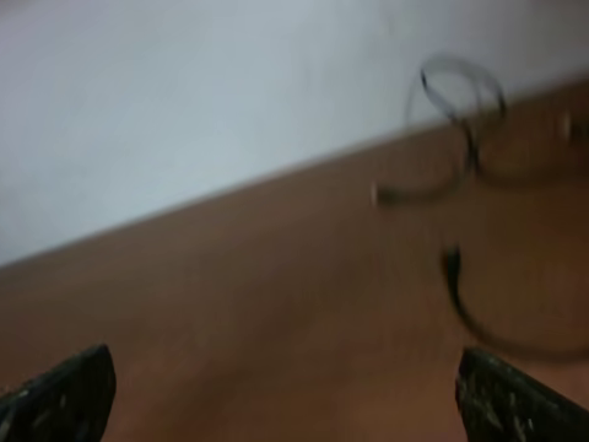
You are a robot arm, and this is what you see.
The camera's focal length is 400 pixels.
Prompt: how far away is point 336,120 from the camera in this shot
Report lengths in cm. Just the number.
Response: 64

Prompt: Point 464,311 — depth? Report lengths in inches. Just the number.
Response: 14

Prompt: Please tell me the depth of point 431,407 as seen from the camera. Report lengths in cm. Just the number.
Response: 30

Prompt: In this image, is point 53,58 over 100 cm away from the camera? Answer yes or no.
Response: no

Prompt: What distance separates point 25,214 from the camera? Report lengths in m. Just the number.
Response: 0.72

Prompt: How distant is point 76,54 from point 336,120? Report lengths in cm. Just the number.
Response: 40

